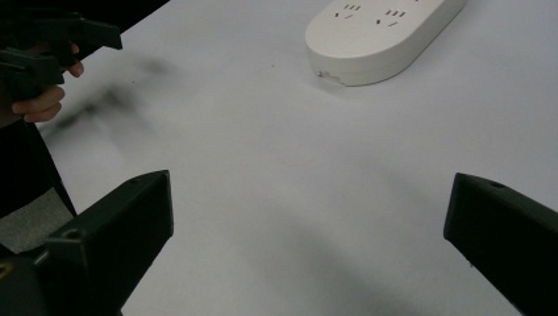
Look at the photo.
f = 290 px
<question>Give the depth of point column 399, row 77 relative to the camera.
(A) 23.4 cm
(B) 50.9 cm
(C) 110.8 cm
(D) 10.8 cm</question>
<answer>A</answer>
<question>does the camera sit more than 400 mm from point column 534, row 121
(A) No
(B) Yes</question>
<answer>A</answer>
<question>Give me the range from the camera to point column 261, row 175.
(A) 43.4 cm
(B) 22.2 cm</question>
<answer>B</answer>
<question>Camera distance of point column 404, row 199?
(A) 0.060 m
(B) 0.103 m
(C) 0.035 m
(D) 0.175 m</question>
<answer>D</answer>
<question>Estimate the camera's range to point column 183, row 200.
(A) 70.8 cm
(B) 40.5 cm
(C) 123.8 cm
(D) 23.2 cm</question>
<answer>D</answer>
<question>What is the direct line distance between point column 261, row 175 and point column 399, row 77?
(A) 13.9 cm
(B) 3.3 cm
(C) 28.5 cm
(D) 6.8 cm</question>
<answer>A</answer>
